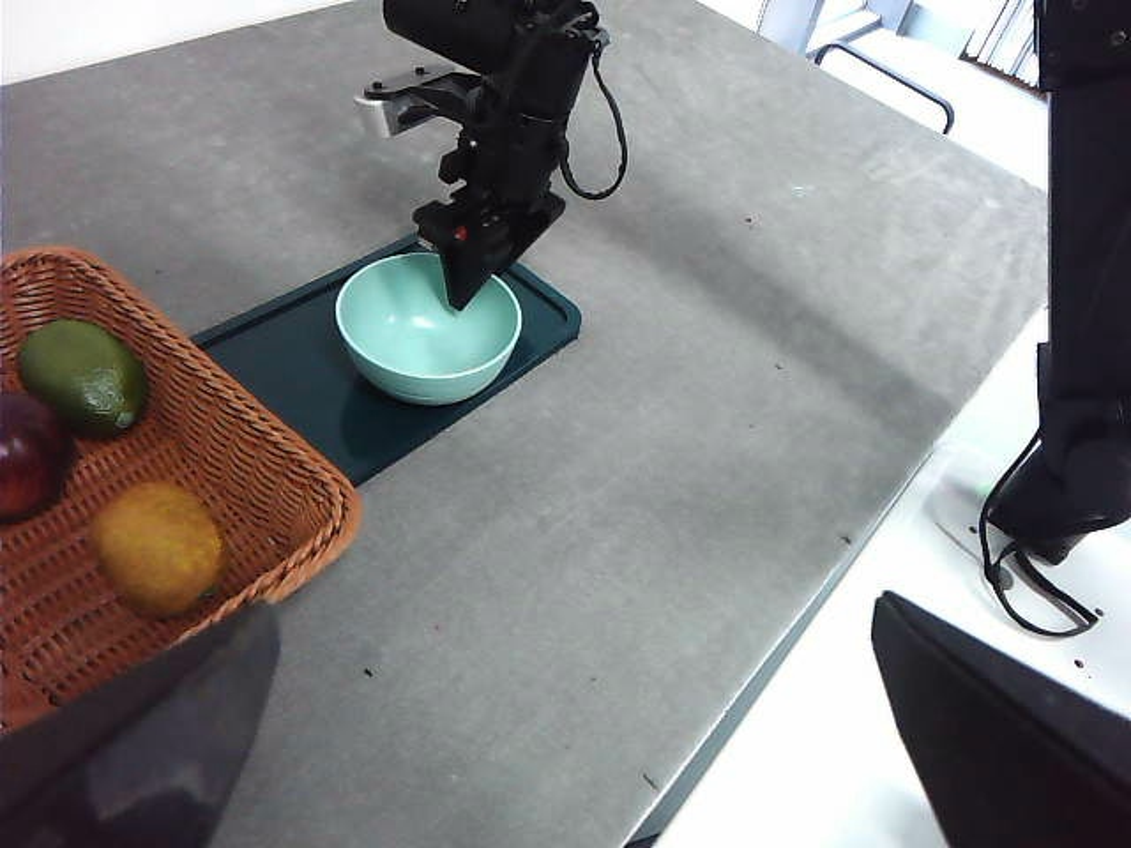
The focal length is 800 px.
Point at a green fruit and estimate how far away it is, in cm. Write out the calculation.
Pixel: (82, 375)
Edge pixels: (35, 330), (136, 421)
Size in the image = √((136 - 35)² + (421 - 330)²) = 136 px
True size ≈ 7.6 cm
Distance = focal length × true size / size in the image = 800 × 7.6 / 136 = 44.7 cm
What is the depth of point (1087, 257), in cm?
43.2
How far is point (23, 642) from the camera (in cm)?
39.9
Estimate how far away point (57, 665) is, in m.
0.395
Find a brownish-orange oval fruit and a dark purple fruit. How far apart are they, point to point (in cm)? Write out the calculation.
Brownish-orange oval fruit: at (156, 550), depth ≈ 39.3 cm
Dark purple fruit: at (30, 453), depth ≈ 41.2 cm
Offset in the image plane ≈ 8.8 cm
Depth offset = 41.2 - 39.3 = 1.9 cm
Total distance = √(offset in the image plane² + depth offset²) = √(8.8² + 1.9²) = 9.0 cm
